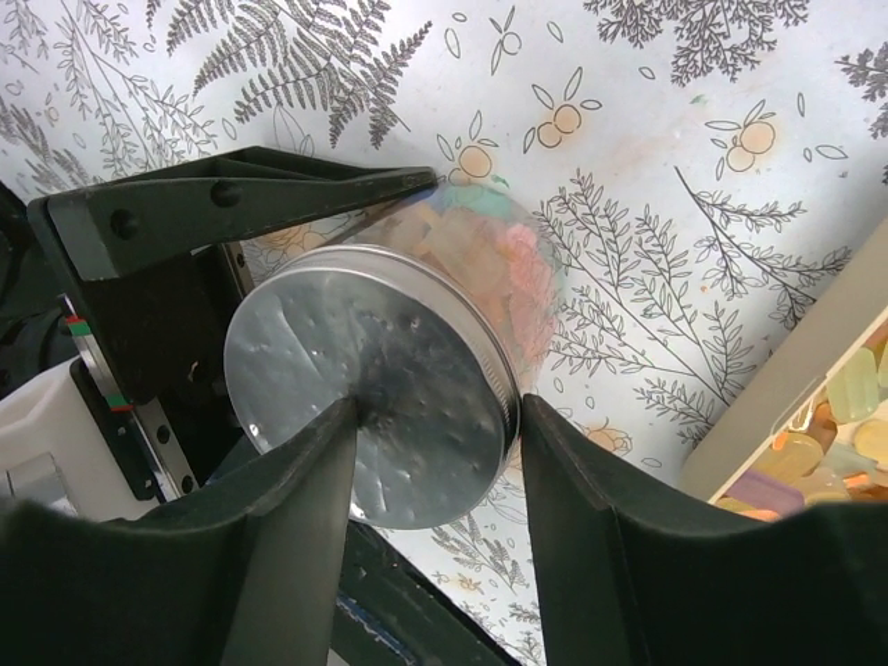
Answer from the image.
**From where this photo was taken, how far away is the lid near 362,322? Roughly is fine. Reply in plain English.**
About 13 centimeters from the camera.

**Whether the lid near 362,322 is to the gripper's right. Reply YES or NO.**
NO

